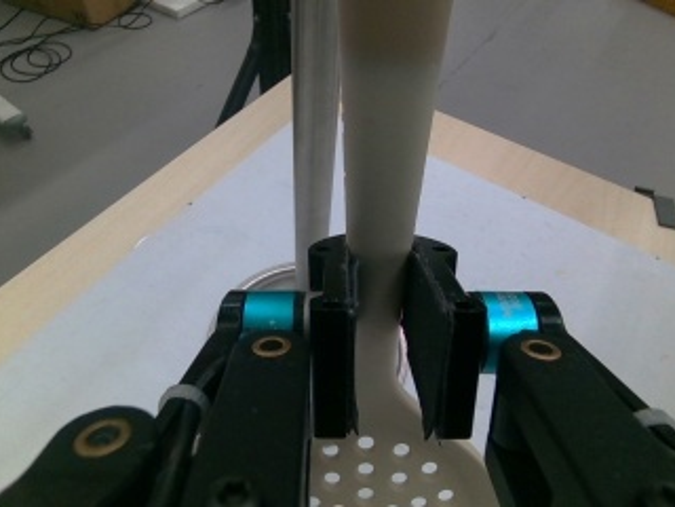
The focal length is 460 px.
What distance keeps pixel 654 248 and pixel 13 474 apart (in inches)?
21.45

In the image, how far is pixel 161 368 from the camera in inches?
12.77

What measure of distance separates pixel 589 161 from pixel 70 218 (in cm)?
156.5

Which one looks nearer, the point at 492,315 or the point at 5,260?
the point at 492,315

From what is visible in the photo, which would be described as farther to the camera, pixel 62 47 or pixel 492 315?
pixel 62 47

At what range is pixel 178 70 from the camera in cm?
166.0

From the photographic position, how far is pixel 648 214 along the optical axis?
1.528 feet

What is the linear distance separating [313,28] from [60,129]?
5.198 feet

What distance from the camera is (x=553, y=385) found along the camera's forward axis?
0.06 metres

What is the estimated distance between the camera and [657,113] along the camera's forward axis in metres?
1.65

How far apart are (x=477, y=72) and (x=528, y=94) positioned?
207mm

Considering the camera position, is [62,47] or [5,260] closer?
[5,260]

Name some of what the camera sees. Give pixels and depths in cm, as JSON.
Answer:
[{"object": "handle", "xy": [391, 159], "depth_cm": 8.0}]

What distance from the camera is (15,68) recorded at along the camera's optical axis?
63.72 inches

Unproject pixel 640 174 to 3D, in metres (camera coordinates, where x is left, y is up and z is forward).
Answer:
(-0.957, 0.250, 1.445)

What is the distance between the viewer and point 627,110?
1644 mm

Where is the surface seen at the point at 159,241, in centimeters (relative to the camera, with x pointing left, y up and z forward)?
(15.3, 1.0, 39.2)

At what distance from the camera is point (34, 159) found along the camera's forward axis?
4.441ft
